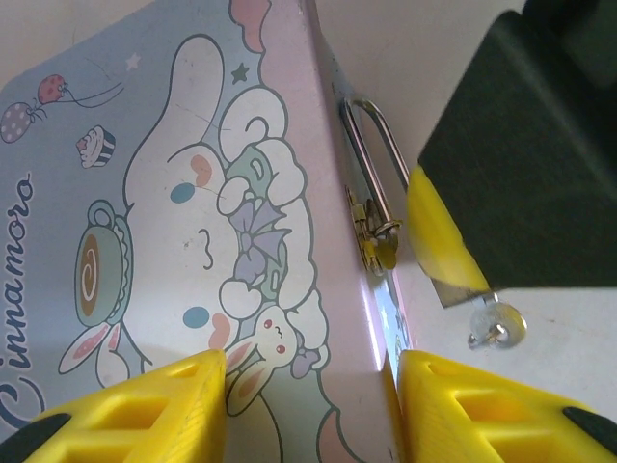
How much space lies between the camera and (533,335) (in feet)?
0.43

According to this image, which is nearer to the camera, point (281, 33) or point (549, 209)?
point (549, 209)

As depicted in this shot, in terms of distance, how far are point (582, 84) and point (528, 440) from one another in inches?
2.20

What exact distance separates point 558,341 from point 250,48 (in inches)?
5.34

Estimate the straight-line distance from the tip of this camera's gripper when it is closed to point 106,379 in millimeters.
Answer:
60

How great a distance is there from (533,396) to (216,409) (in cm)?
6.1

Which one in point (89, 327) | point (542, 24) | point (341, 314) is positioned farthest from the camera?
point (89, 327)

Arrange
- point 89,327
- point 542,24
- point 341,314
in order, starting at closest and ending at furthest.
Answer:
point 542,24, point 341,314, point 89,327

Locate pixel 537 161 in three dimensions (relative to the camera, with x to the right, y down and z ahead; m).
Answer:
(0.039, -0.012, 0.065)

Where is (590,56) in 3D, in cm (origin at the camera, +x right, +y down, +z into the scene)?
(4.3, -2.6, 5.7)

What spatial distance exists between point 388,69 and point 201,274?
122 mm

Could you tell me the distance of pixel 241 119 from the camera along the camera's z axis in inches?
3.84

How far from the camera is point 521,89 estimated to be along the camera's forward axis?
6.4 cm

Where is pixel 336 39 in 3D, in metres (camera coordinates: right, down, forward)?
(0.013, -0.089, 0.175)

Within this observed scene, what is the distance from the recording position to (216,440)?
7.8 cm

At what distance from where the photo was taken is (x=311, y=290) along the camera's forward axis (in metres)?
0.09

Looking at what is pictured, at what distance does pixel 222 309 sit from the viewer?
93mm

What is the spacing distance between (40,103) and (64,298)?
6.5 cm

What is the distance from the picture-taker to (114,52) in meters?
0.12

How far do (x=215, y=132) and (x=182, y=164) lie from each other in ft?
0.04

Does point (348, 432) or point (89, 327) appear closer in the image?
point (348, 432)

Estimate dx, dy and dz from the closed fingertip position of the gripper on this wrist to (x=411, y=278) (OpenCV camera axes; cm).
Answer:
(3.8, -1.6, 5.5)

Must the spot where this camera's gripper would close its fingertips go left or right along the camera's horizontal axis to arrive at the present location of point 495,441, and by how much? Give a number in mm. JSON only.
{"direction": "right", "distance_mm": 27}

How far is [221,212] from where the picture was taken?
0.318 feet

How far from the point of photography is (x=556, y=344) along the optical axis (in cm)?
12.8

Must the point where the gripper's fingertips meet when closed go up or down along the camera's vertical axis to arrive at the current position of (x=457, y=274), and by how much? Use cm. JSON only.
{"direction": "up", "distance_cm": 2.4}

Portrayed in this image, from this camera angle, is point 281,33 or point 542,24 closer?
point 542,24
